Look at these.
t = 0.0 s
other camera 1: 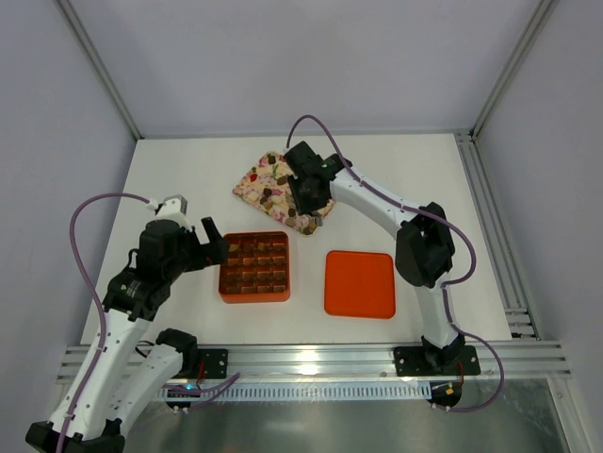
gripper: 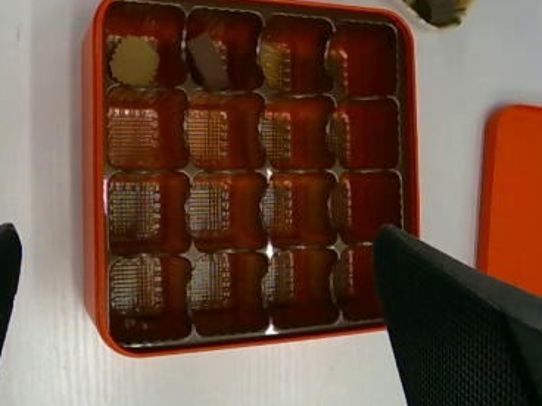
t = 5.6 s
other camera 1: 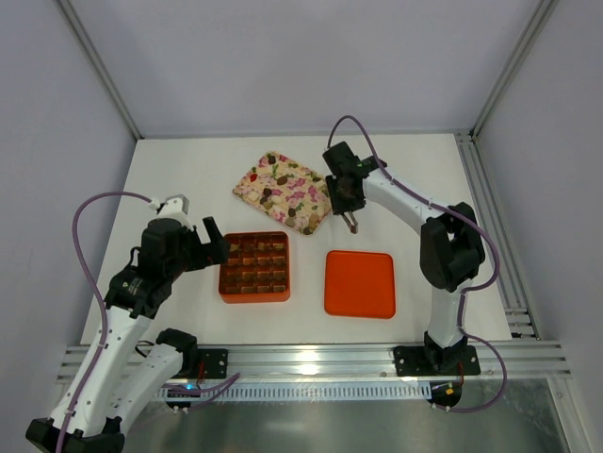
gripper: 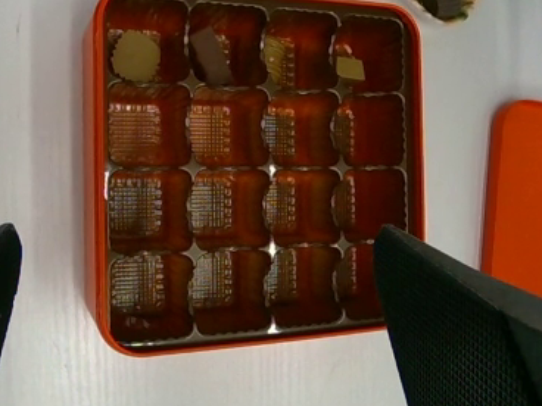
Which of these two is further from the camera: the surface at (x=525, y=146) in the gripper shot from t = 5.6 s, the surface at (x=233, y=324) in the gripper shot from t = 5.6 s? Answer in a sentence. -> I think the surface at (x=525, y=146) in the gripper shot from t = 5.6 s.
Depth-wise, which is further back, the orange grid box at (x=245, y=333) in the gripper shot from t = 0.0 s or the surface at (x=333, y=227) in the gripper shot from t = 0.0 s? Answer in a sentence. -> My answer is the surface at (x=333, y=227) in the gripper shot from t = 0.0 s.
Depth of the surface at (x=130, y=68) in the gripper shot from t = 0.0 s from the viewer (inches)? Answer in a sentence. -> It's roughly 11.9 inches from the lens.
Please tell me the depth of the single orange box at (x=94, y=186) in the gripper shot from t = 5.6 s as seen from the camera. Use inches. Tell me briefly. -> Around 10.5 inches.
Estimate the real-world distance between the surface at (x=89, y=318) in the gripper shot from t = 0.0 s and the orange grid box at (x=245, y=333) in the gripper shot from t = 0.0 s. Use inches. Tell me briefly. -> approx 3.5 inches
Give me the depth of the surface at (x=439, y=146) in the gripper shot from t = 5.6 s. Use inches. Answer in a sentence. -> I'd estimate 16.1 inches.
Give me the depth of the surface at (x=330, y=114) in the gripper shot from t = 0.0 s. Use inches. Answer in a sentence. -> It's roughly 13.9 inches from the lens.
